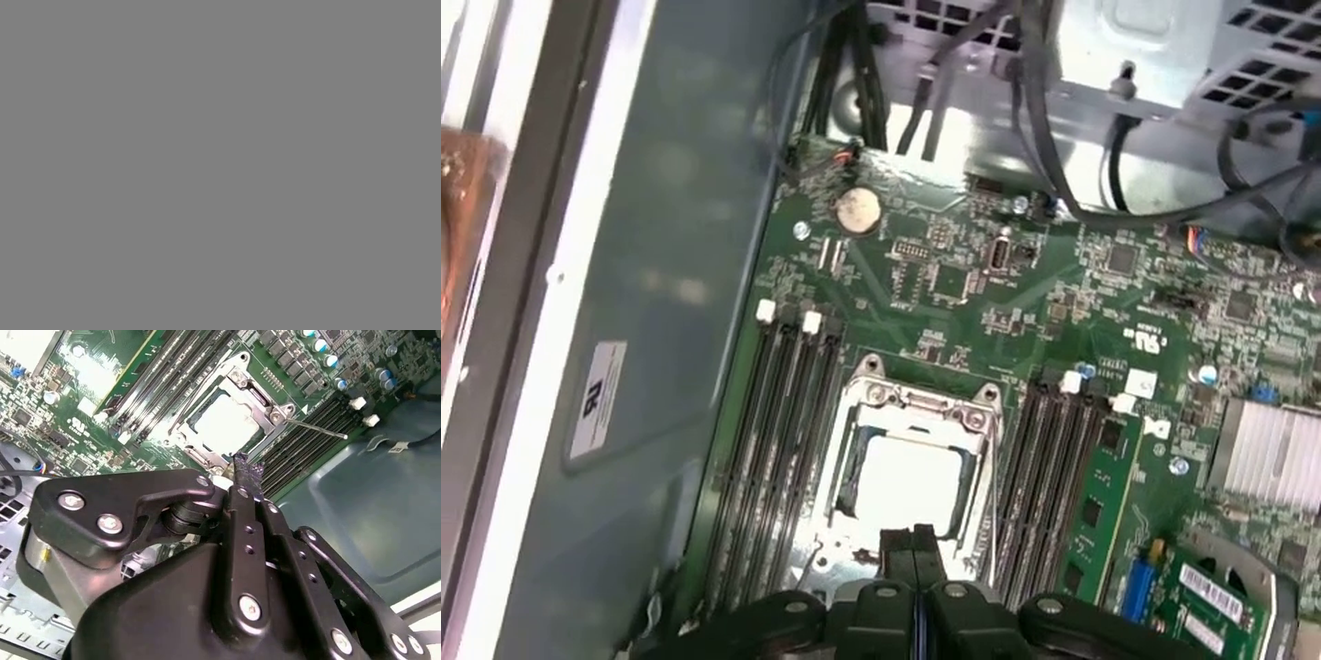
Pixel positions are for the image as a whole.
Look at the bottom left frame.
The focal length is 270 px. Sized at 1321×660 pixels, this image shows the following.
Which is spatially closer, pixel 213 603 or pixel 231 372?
pixel 213 603

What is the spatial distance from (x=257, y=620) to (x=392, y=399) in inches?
9.33

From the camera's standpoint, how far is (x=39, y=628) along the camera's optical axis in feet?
0.810

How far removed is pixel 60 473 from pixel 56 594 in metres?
0.220

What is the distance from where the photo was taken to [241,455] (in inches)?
6.69

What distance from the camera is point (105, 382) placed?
215 mm

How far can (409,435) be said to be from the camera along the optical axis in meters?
0.199

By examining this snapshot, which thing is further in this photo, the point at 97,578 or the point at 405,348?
the point at 405,348

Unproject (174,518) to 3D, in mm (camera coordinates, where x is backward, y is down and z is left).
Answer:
(-107, 10, 18)

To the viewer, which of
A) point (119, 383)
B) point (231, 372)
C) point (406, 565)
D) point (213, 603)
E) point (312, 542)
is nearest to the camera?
point (213, 603)

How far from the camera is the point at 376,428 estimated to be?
0.230 m

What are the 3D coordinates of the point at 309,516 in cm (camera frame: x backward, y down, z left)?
(-22.9, 1.9, -7.6)

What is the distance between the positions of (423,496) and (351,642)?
0.139m

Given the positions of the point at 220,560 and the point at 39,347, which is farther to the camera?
the point at 39,347

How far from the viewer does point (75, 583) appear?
0.213 ft

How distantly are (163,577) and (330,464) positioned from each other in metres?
0.221

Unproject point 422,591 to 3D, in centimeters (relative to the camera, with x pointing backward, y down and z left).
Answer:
(-12.4, 4.5, -9.3)

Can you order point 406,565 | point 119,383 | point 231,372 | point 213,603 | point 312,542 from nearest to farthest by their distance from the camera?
1. point 213,603
2. point 312,542
3. point 406,565
4. point 119,383
5. point 231,372

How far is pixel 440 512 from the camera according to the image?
151 mm

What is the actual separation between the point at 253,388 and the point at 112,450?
0.134 metres

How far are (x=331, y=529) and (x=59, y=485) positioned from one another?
0.601 feet

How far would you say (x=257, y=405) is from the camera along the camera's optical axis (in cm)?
21.9

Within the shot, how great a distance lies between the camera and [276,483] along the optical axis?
0.262 metres
